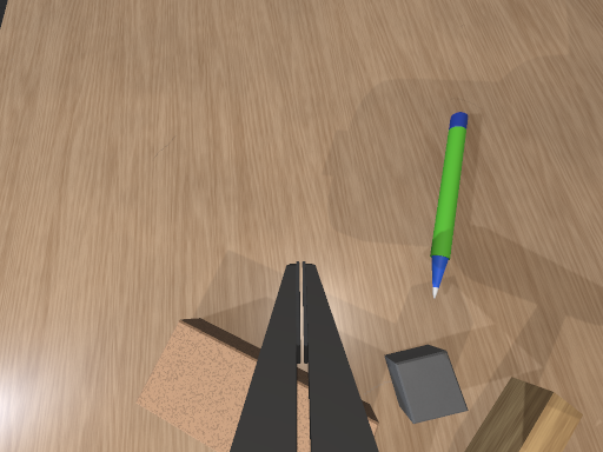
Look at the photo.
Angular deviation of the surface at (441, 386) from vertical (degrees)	90°
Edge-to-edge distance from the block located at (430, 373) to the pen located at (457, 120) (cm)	2.2 centimetres
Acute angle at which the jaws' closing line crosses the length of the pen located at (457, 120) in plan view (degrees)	74°
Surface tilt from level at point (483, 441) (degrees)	90°
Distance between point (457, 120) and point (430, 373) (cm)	13.7 centimetres
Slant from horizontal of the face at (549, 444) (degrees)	0°
